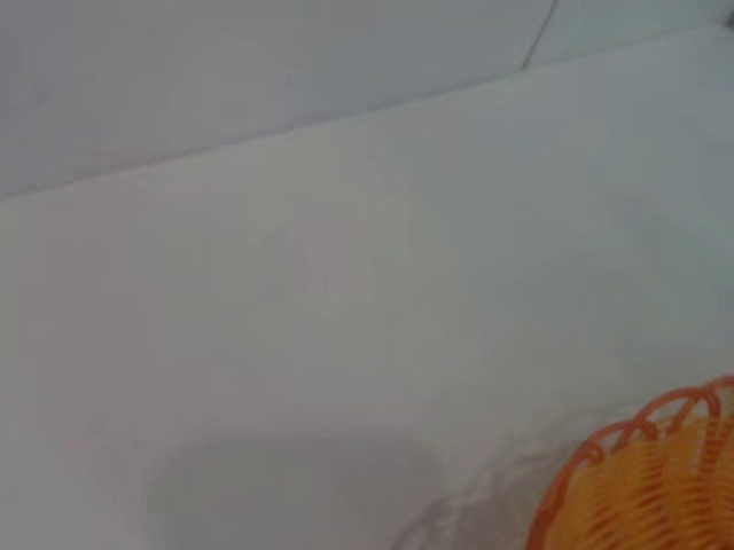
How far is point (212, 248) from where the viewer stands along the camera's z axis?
34.2cm

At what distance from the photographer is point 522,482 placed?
11.51 inches

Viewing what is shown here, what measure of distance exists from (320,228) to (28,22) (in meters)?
0.16

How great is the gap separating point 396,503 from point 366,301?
0.10m

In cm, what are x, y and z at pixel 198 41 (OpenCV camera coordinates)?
(-7.6, -11.2, 33.3)

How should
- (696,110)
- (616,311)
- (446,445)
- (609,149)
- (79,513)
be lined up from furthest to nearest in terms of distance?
(696,110)
(609,149)
(616,311)
(446,445)
(79,513)

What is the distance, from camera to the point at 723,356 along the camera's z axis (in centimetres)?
38.2

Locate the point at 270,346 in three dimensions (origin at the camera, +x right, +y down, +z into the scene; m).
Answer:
(-0.039, 0.030, 0.309)

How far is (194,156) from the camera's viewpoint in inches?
15.18

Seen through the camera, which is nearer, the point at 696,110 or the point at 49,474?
the point at 49,474

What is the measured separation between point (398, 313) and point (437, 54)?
207 mm

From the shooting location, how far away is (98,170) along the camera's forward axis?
13.80 inches

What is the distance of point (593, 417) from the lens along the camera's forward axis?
0.33 meters

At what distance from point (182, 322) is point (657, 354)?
24.3 cm

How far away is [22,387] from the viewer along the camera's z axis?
266mm

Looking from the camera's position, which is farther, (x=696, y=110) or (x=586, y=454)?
(x=696, y=110)

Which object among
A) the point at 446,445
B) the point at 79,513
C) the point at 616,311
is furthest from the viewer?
the point at 616,311

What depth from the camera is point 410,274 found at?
0.36m

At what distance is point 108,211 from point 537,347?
22.2 cm

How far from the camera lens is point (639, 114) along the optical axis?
1.866ft

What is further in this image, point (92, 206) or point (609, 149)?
point (609, 149)

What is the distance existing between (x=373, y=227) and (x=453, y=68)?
16.8 cm

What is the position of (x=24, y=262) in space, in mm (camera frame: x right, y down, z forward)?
(-146, -7, 307)
